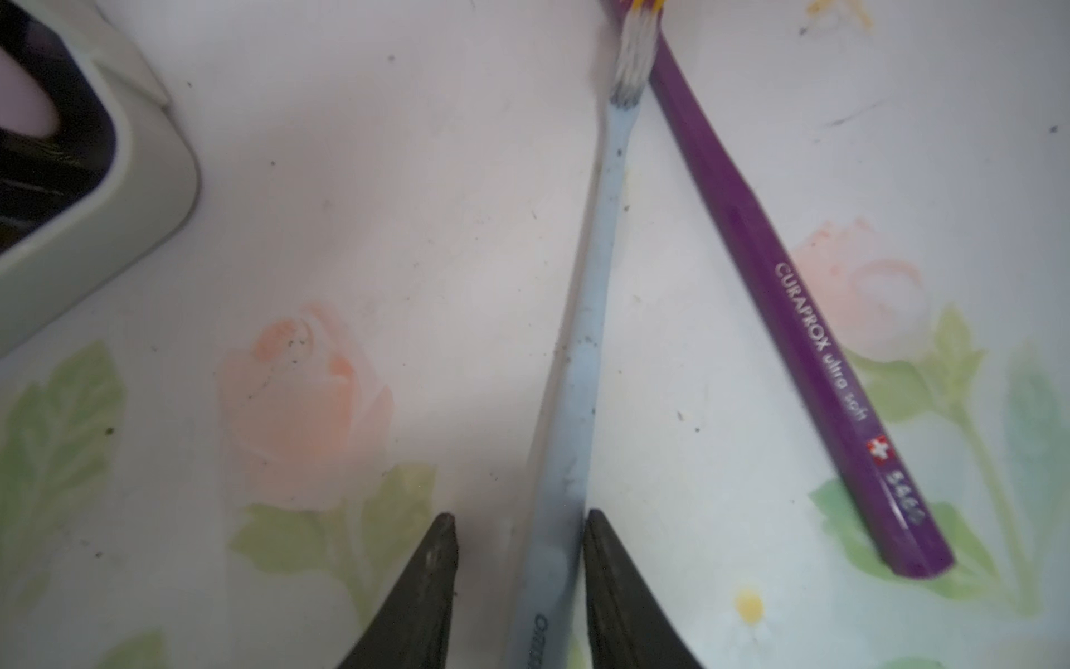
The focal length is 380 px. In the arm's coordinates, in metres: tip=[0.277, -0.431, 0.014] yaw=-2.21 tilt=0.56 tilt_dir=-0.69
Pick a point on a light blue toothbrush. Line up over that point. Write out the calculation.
Light blue toothbrush: at (536, 649)
Going straight down, the gripper lands at: (523, 529)
Error right in the picture ≈ 0.004 m
Error up in the picture ≈ -0.027 m
Picture right, in the arm's axes = (cos(yaw), sin(yaw)) = (cos(-2.21), sin(-2.21)) = (-0.597, -0.803)
Picture up, in the arm's axes = (-sin(yaw), cos(yaw)) = (0.803, -0.597)
Move = error right · picture right + error up · picture up = 0.004 · (-0.597, -0.803) + (-0.027) · (0.803, -0.597) = (-0.024, 0.013) m
Goal = tip + move = (0.277, -0.431) + (-0.024, 0.013) = (0.253, -0.418) m
Length of the move = √((-0.024)² + 0.013²) = 0.027 m
Already lined up (within 0.02 m)? 0.027 ≥ 0.02, so no
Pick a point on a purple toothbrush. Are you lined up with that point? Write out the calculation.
Purple toothbrush: at (893, 509)
Going straight down, the gripper lands at: (523, 529)
Error right in the picture ≈ 0.094 m
Error up in the picture ≈ 0.006 m
Picture right, in the arm's axes = (cos(yaw), sin(yaw)) = (cos(-2.21), sin(-2.21)) = (-0.597, -0.803)
Picture up, in the arm's axes = (-sin(yaw), cos(yaw)) = (0.803, -0.597)
Move = error right · picture right + error up · picture up = 0.094 · (-0.597, -0.803) + 0.006 · (0.803, -0.597) = (-0.051, -0.079) m
Goal = tip + move = (0.277, -0.431) + (-0.051, -0.079) = (0.226, -0.510) m
Length of the move = √((-0.051)² + (-0.079)²) = 0.094 m
Lined up (within 0.02 m)? 0.094 ≥ 0.02, so no
